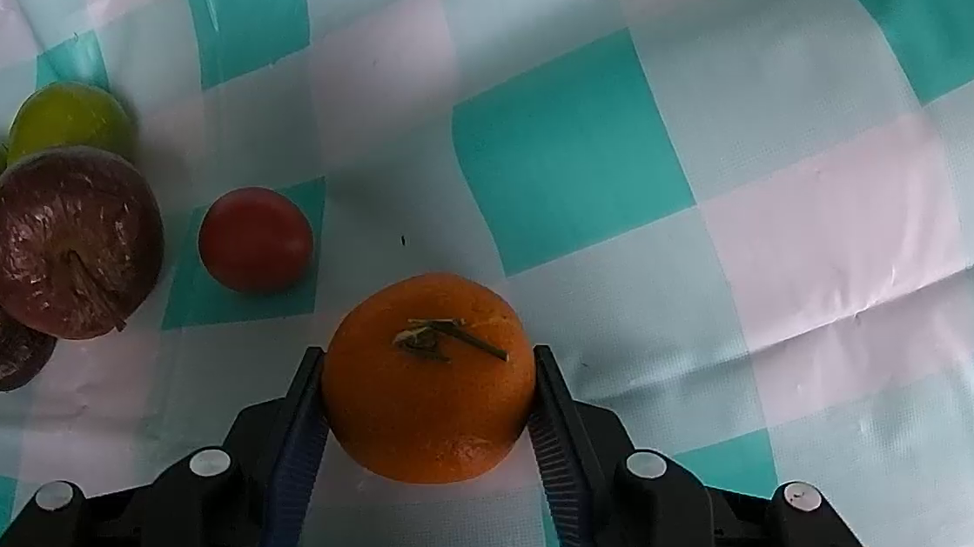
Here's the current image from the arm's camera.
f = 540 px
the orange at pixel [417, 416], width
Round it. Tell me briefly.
I'd estimate 4 cm.
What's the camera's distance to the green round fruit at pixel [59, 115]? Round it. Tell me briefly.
Its depth is about 18 cm.
